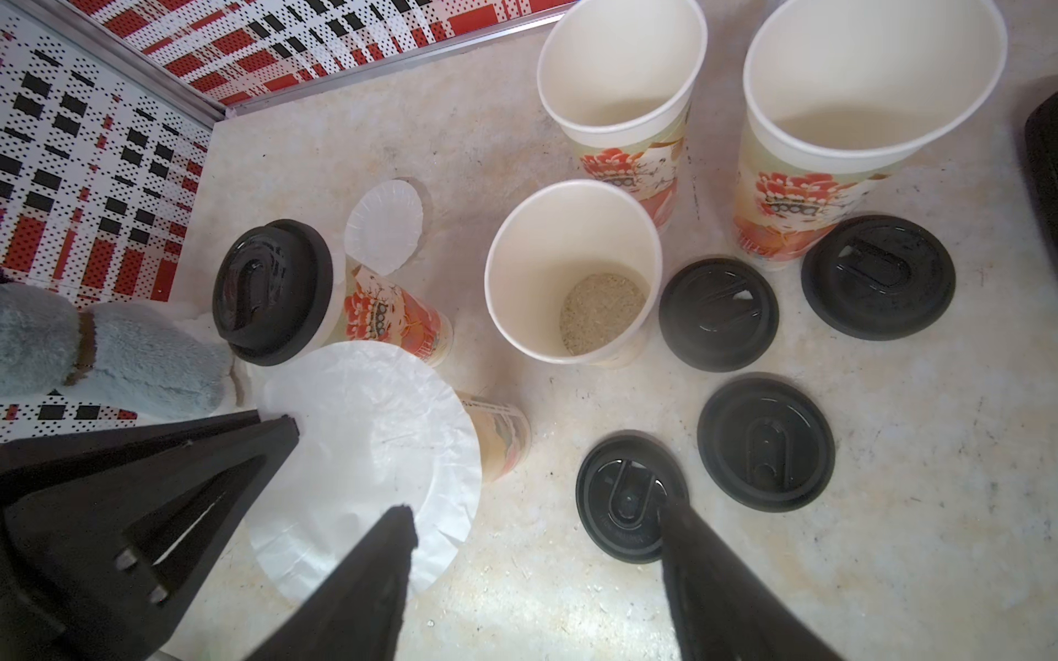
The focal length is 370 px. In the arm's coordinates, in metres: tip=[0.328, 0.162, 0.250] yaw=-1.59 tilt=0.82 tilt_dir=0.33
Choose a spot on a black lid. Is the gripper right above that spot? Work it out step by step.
Black lid: at (879, 269)
Spot straight below the gripper: (629, 477)
Gap right in the image ≈ 0.187 m
Gap up in the image ≈ 0.139 m
Image right, in the arm's axes = (cos(yaw), sin(yaw)) = (cos(-1.59), sin(-1.59)) = (-0.019, -1.000)
Image up, in the arm's axes = (-sin(yaw), cos(yaw)) = (1.000, -0.019)
Move = gap right · image right + gap up · image up = 0.187 · (-0.019, -1.000) + 0.139 · (1.000, -0.019) = (0.135, -0.190) m
Goal = tip + move = (0.328, 0.162) + (0.135, -0.190) = (0.463, -0.028) m
Distance to move = √(0.135² + (-0.190)²) = 0.233 m
Lined up (within 0.02 m)? 0.233 ≥ 0.02, so no
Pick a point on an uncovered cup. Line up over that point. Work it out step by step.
Uncovered cup: at (582, 230)
Spot straight below the gripper: (629, 477)
Gap right in the image ≈ -0.006 m
Gap up in the image ≈ 0.138 m
Image right, in the arm's axes = (cos(yaw), sin(yaw)) = (cos(-1.59), sin(-1.59)) = (-0.019, -1.000)
Image up, in the arm's axes = (-sin(yaw), cos(yaw)) = (1.000, -0.019)
Move = gap right · image right + gap up · image up = -0.006 · (-0.019, -1.000) + 0.138 · (1.000, -0.019) = (0.138, 0.003) m
Goal = tip + move = (0.328, 0.162) + (0.138, 0.003) = (0.466, 0.165) m
Distance to move = √(0.138² + 0.003²) = 0.138 m
Lined up before the move (within 0.02 m)? 0.138 ≥ 0.02, so no
